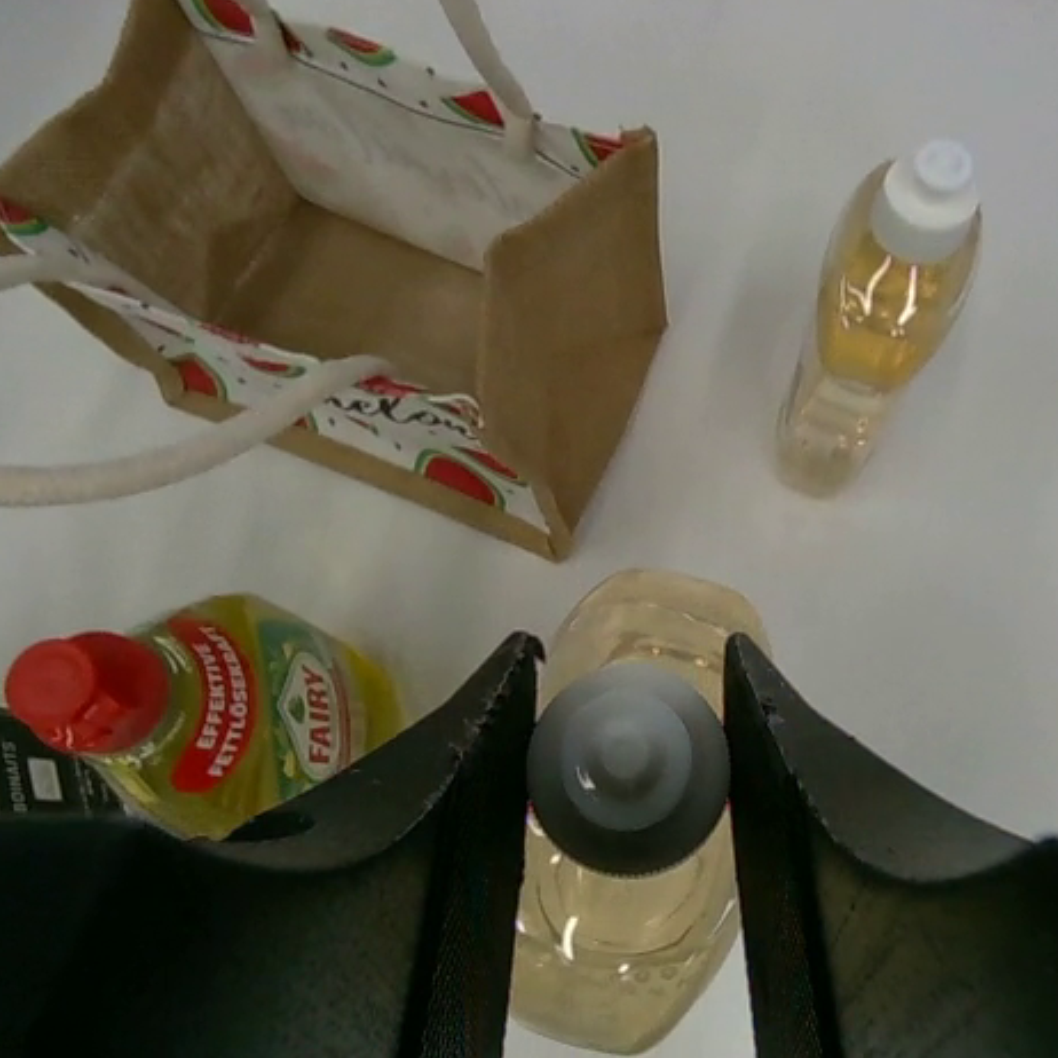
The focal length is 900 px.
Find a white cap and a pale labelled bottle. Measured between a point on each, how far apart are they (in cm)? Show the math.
White cap: pixel (924, 207), depth ~ 27.5 cm
Pale labelled bottle: pixel (898, 264), depth ~ 29.2 cm
Offset across the image ~ 1.3 cm
Depth offset = 29.2 - 27.5 = 1.7 cm
Distance = sqrt(offset across the image**2 + depth offset**2) = sqrt(1.3**2 + 1.7**2) = 2.1 cm
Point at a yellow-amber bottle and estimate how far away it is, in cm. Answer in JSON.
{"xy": [211, 713], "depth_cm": 24.7}
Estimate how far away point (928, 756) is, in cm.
39.9
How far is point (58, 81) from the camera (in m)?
0.513
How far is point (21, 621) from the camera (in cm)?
41.8
